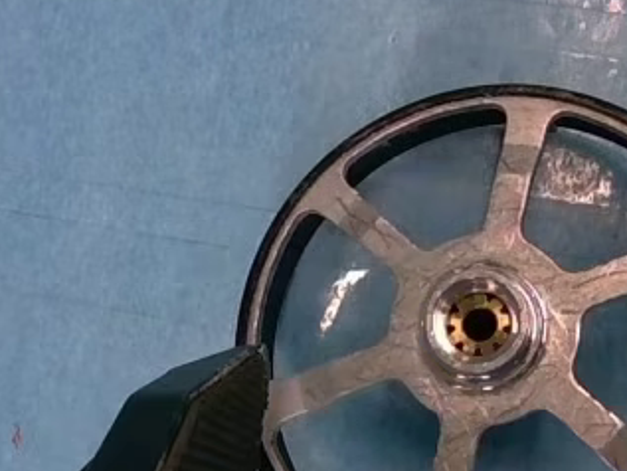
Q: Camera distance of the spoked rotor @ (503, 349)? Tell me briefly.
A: The spoked rotor @ (503, 349) sits about 11 cm away.
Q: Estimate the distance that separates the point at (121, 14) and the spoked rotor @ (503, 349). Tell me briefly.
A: That's roughly 10 cm.
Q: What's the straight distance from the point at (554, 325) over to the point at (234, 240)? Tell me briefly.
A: Roughly 7 cm.
